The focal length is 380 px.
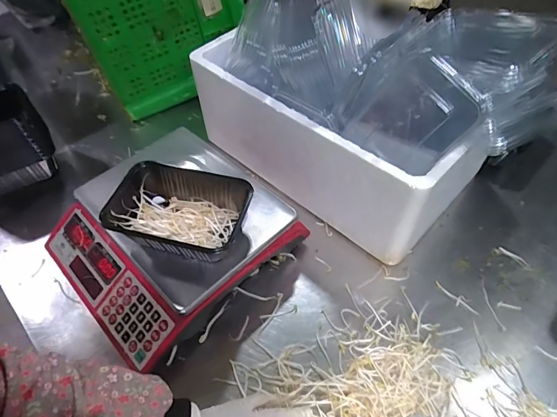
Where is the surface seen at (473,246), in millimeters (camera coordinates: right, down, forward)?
(334, 65, 656)

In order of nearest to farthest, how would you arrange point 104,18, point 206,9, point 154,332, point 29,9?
point 154,332 → point 104,18 → point 206,9 → point 29,9

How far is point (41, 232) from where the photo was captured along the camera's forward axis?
0.69m

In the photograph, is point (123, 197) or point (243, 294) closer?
point (123, 197)

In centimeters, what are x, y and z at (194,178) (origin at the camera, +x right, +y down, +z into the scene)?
(-11.9, -4.2, 54.1)

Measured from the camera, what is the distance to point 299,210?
0.71 meters

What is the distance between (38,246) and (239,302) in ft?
1.25

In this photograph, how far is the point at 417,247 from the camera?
65.0 cm

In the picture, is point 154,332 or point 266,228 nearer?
point 154,332

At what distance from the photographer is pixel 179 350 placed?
557 millimetres

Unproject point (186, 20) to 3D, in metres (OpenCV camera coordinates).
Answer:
(-0.192, -0.392, 0.795)

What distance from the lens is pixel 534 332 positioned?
1.827ft

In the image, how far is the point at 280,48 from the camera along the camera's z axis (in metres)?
0.56

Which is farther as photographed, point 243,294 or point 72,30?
point 72,30

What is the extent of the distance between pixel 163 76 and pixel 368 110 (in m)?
0.51

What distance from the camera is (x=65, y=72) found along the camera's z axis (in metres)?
0.96

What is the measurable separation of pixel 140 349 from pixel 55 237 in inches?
9.71

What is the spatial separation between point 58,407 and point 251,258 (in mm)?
273

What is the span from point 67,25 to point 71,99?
25.3 cm

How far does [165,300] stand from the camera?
0.50 meters

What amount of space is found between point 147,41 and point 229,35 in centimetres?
18.9

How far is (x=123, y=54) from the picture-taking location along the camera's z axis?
0.76 m

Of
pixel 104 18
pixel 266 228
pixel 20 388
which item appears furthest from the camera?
pixel 104 18
